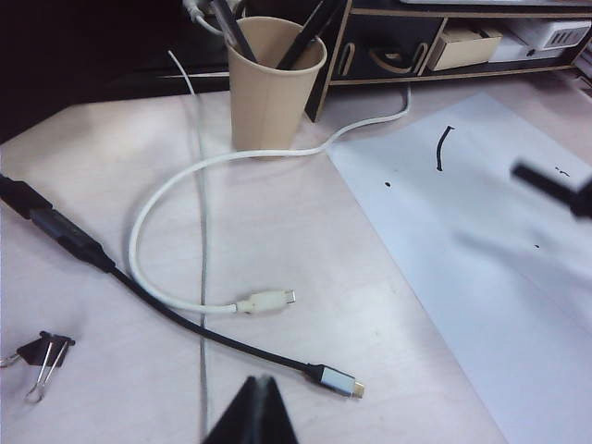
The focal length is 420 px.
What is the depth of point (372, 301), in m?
0.30
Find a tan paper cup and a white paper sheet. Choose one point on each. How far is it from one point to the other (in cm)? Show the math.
Tan paper cup: at (268, 96), depth ≈ 30.7 cm
White paper sheet: at (494, 256), depth ≈ 34.9 cm
Gap across the image ≈ 21.9 cm
Depth gap = 34.9 - 30.7 = 4.2 cm
Total distance = sqrt(gap across the image^2 + depth gap^2) = sqrt(21.9^2 + 4.2^2) = 22.3 cm
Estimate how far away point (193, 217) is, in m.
0.31
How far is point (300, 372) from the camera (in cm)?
25.5
